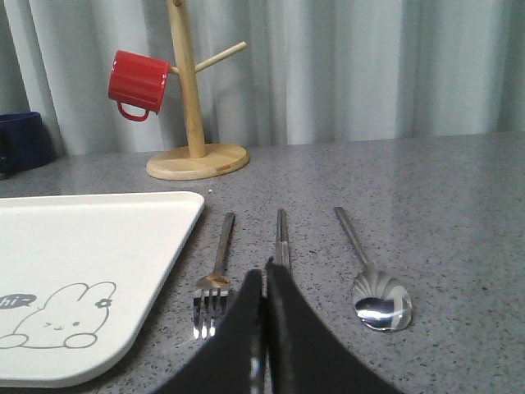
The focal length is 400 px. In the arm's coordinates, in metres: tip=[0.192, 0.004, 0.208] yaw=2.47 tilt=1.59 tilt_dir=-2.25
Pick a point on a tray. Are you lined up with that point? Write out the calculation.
Tray: at (98, 239)
Spot straight below the gripper: below the picture
Error right in the picture ~ -0.166 m
Error up in the picture ~ 0.250 m
Picture right, in the arm's axes = (cos(yaw), sin(yaw)) = (cos(2.47), sin(2.47)) = (-0.783, 0.622)
Picture up, in the arm's axes = (-sin(yaw), cos(yaw)) = (-0.622, -0.783)
Move = error right * picture right + error up * picture up = -0.166 * (-0.783, 0.622) + 0.250 * (-0.622, -0.783) = (-0.026, -0.299) m
New position = tip + move = (0.192, 0.004) + (-0.026, -0.299) = (0.166, -0.295) m
Length of the move = sqrt((-0.026)**2 + (-0.299)**2) = 0.300 m
Lined up (within 0.02 m)? 0.300 >= 0.02, so no
